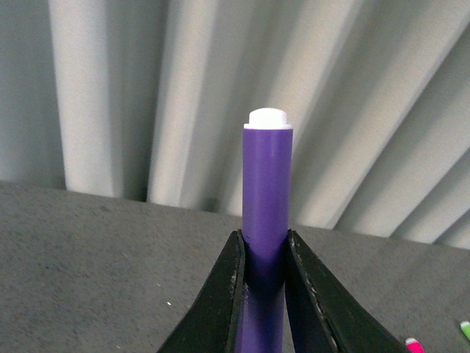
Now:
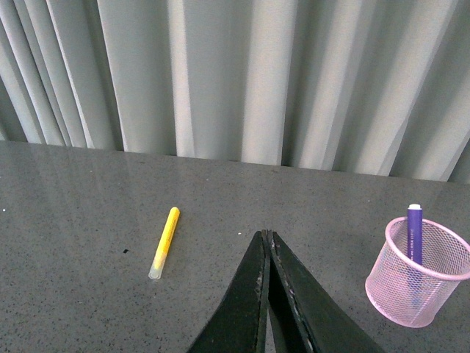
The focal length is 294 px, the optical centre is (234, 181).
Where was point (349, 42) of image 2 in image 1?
[209, 30]
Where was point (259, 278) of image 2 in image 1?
on the gripper
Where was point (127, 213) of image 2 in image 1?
out of view
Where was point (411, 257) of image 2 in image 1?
out of view
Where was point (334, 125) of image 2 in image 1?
[193, 150]
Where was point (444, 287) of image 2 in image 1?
out of view
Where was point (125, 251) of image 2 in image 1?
out of view
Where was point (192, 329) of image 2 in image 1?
out of view
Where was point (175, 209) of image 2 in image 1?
out of view
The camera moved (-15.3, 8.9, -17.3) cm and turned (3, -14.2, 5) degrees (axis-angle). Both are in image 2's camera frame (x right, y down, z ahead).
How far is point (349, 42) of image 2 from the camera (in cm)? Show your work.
In image 1: (209, 30)
Lens distortion: small
With the camera's turn undone = (209, 30) rotated by (-3, 14.2, -5) degrees = (270, 48)
Parallax in x = 270 - 349 = -79 px
Pixels from centre = 270 - 234 = 36 px
Depth = (focal length × move right - pixels from centre × move ahead) / parallax = (294 × (-15.3) - 36 × (-17.3)) / (-79) = (-4498.2 - (-622.8)) / (-79) = -3875.4 / (-79) = 49.1 cm
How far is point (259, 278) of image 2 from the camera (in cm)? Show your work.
In image 1: it moves with the camera, so can't triangulate
Estimated depth ≈ 7.4 cm
